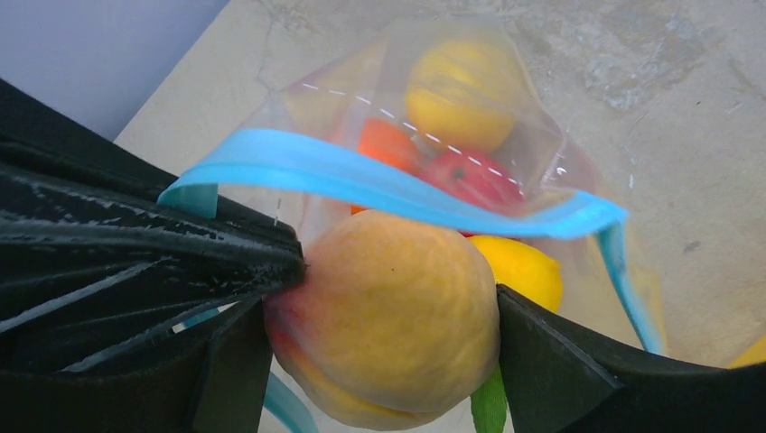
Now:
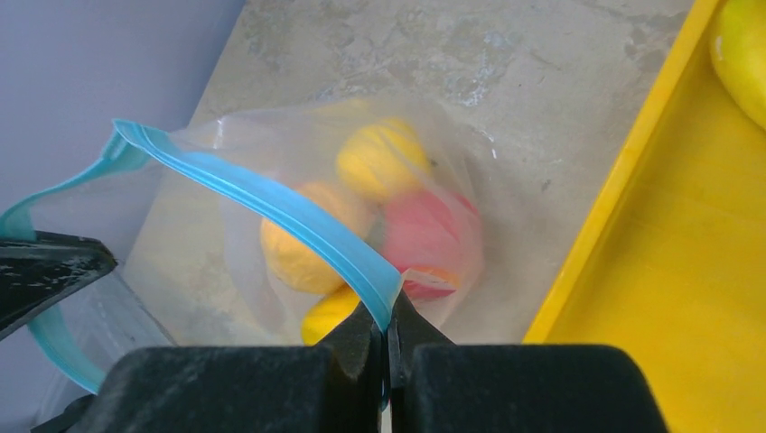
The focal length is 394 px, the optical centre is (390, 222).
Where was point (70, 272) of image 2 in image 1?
moved
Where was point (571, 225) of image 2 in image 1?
[710, 309]
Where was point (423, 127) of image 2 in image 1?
[544, 115]
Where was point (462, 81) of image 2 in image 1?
[617, 72]
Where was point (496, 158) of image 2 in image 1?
[632, 188]
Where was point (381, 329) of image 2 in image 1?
on the gripper
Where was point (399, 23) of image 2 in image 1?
out of view
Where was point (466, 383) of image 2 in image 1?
on the gripper
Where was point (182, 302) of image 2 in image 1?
hidden
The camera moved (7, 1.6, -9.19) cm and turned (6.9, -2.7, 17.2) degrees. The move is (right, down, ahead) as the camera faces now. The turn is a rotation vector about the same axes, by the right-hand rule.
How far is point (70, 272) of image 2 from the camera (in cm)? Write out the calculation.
In image 1: it moved, so can't triangulate
Depth by eye ≈ 16.7 cm
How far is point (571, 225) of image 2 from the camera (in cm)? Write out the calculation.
In image 1: (710, 309)
Lens distortion: small
Corrected for the turn = (710, 309) rotated by (-6.9, 2.7, -17.2) degrees = (768, 255)
Disparity in x = 768 - 571 = 197 px
Pixels from centre = 768 - 390 = 378 px
Depth = (focal length × move right - pixels from centre × move ahead) / disparity = (394 × 7 - 378 × (-9.19)) / 197 = (2758 - (-3473.82)) / 197 = 6231.82 / 197 = 31.6 cm
